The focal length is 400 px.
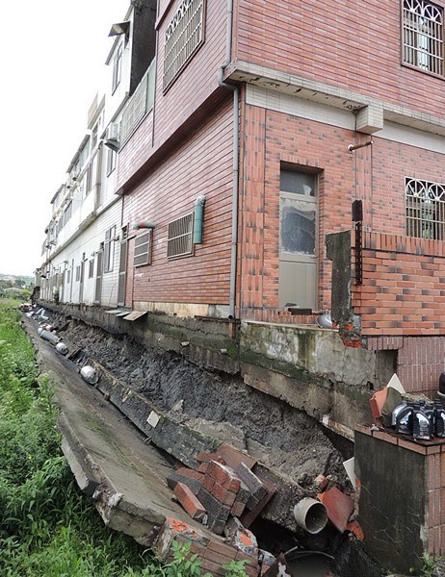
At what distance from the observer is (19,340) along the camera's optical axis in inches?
487

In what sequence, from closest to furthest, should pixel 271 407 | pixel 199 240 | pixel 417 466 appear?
1. pixel 417 466
2. pixel 271 407
3. pixel 199 240

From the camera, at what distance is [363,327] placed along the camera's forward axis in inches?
128

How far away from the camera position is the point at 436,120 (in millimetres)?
7535

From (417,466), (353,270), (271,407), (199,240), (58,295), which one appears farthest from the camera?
(58,295)

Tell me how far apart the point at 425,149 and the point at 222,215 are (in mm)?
4425

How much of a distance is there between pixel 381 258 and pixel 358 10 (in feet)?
19.4

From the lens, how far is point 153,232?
10.0 metres

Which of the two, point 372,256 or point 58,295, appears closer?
point 372,256

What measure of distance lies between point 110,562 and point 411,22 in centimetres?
951

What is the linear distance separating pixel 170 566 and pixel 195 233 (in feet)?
17.5

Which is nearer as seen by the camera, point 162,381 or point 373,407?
point 373,407

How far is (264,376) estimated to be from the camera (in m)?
5.04

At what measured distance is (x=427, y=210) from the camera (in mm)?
7922

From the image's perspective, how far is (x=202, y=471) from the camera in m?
4.20

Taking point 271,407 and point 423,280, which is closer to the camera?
point 423,280

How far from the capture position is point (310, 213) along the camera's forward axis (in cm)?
680

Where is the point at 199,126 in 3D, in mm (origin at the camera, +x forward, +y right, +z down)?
(7582, -428, -3067)

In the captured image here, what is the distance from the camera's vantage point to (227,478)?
3.57 metres

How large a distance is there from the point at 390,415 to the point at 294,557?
5.67 ft

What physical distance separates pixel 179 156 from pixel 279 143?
9.83 feet

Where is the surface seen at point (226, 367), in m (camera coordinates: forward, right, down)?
(5.89, 0.06, 1.17)

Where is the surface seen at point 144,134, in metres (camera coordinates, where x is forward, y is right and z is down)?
(10.65, -2.06, -4.10)
